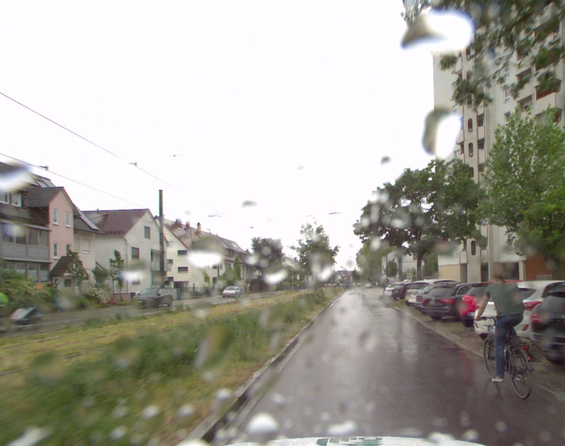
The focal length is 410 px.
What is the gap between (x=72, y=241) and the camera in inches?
1497

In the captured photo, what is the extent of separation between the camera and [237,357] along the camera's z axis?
7529mm

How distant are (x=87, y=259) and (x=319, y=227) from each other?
77.3 ft

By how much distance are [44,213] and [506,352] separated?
123 feet

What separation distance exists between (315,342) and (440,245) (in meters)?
19.9

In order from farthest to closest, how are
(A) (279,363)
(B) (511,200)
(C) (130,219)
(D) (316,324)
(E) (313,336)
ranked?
(C) (130,219) > (B) (511,200) > (D) (316,324) > (E) (313,336) > (A) (279,363)

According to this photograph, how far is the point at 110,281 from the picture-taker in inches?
1874

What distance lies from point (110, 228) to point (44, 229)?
14.9 metres

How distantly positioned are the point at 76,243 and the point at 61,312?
11.6m

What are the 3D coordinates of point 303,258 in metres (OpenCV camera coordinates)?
(1.72, 2.56, 29.41)

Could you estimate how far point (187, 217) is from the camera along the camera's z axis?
71687mm

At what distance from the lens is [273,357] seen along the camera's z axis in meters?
7.45

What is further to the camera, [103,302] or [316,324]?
[103,302]

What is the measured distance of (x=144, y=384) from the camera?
5.46m

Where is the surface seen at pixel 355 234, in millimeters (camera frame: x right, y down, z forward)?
(5307, 821, 28407)

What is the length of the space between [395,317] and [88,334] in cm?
1179

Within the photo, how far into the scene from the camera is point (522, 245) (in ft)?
69.2

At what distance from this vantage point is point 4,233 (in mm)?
35286

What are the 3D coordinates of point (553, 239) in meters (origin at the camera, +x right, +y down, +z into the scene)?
(13.47, 0.69, 18.45)

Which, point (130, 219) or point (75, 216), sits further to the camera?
point (130, 219)

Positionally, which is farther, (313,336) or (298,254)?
(298,254)

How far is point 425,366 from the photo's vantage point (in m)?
6.82

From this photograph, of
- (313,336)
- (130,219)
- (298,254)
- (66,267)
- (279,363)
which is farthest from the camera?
(130,219)
